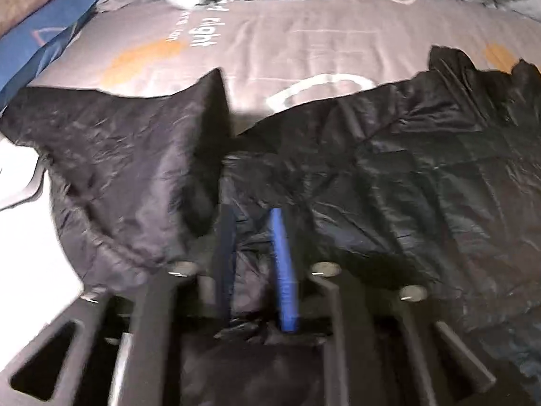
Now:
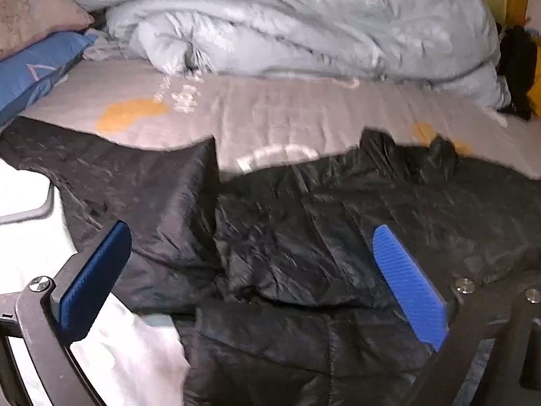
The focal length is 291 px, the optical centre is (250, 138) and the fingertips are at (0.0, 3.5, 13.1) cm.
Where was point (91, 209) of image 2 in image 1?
[69, 187]
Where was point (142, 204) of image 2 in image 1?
[129, 175]
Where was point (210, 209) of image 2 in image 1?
[212, 179]
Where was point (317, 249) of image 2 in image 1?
[377, 236]
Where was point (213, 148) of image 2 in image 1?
[221, 87]
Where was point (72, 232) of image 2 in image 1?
[55, 217]
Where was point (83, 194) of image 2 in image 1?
[68, 167]
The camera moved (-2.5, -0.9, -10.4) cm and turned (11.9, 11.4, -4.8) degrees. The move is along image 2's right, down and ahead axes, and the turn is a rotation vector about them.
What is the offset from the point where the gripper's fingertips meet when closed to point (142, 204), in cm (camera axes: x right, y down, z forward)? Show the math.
Match in image 1: (129, 175)
Lens distortion: small
Without the rotation = (129, 175) rotated by (-11.9, -11.4, 4.8) degrees = (39, 233)
Shift in x = 39 - 142 = -103 px
Pixels from centre = 39 - 250 = -211 px
Depth = (focal length · move right - pixels from centre · move ahead) / shift = (291 · (-2.5) - (-211) · (-10.4)) / (-103) = (-727.5 - 2194.4) / (-103) = -2921.9 / (-103) = 28.4 cm
Right of the camera ≈ -11.2 cm
Down from the camera ≈ 6.9 cm
From the fingertips = (right, down, depth) - fingertips = (-11.2, 6.9, 28.4) - (0.0, 3.5, 13.1) = (-11.2, 3.4, 15.3) cm
Would closing now pinch that exact spot? no
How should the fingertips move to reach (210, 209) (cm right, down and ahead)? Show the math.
Match in image 1: (212, 179)
Lens distortion: small
Without the rotation = (212, 179) rotated by (-11.9, -11.4, 4.8) degrees = (140, 241)
Shift in x = 140 - 210 = -70 px
Pixels from centre = 140 - 250 = -110 px
Depth = (focal length · move right - pixels from centre · move ahead) / shift = (291 · (-2.5) - (-110) · (-10.4)) / (-70) = (-727.5 - 1144) / (-70) = -1871.5 / (-70) = 26.7 cm
Right of the camera = (x - centre x) · depth / focal length = (210 - 250) · 26.7 / 291 = -3.7 cm
Down from the camera = (y - centre y) · depth / focal length = (209 - 138) · 26.7 / 291 = 6.5 cm
From the fingertips = (right, down, depth) - fingertips = (-3.7, 6.5, 26.7) - (0.0, 3.5, 13.1) = (-3.7, 3.0, 13.6) cm
Would closing now pinch that exact spot? no
